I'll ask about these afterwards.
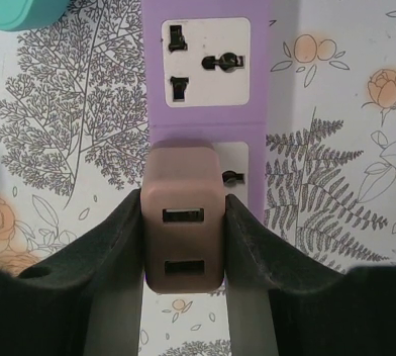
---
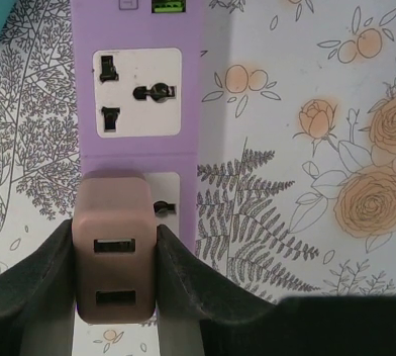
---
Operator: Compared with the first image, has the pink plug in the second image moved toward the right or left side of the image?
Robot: left
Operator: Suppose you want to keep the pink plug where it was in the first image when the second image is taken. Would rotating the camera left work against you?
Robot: no
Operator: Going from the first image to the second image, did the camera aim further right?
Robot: yes
